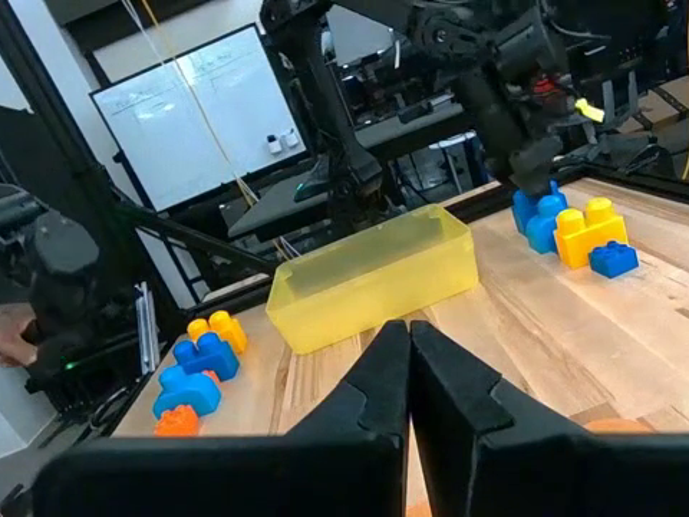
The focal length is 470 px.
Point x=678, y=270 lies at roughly 16 inches from the camera.
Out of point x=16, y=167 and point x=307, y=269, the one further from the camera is point x=16, y=167.
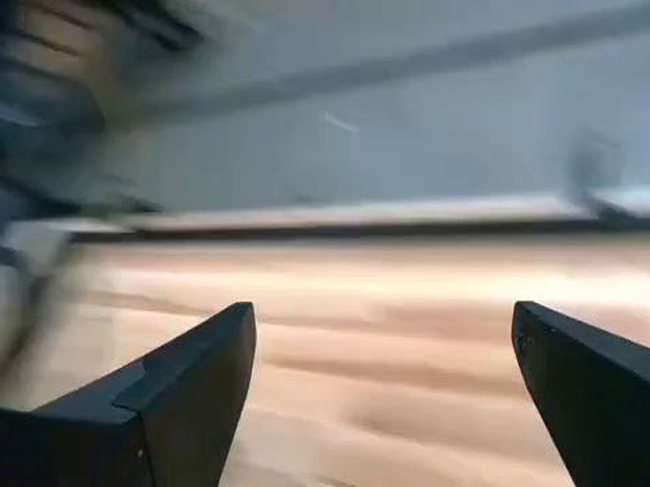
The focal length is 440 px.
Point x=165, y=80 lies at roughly 127 inches from the camera.
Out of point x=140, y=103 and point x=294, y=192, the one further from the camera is point x=140, y=103.
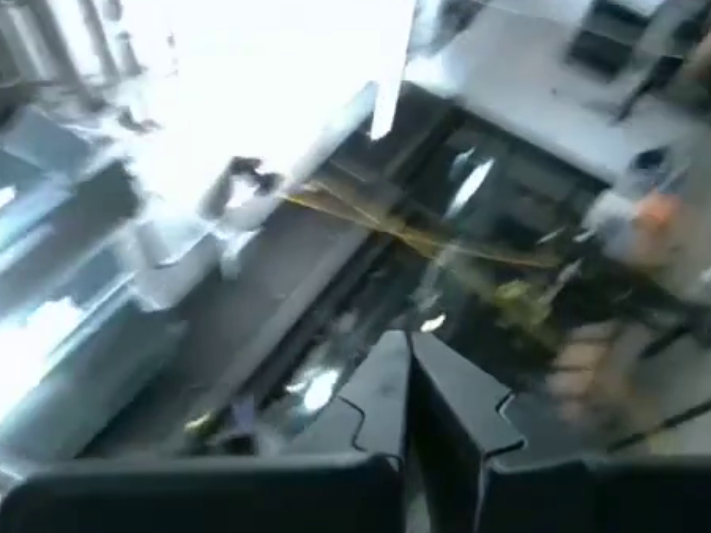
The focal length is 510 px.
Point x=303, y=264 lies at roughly 168 inches from the camera.
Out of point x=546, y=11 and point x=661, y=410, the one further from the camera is point x=546, y=11.
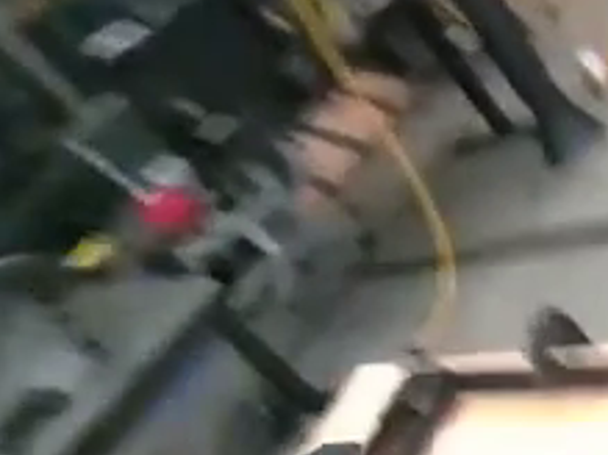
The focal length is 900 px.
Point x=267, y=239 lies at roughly 160 inches from the camera.
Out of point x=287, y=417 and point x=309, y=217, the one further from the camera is point x=309, y=217.
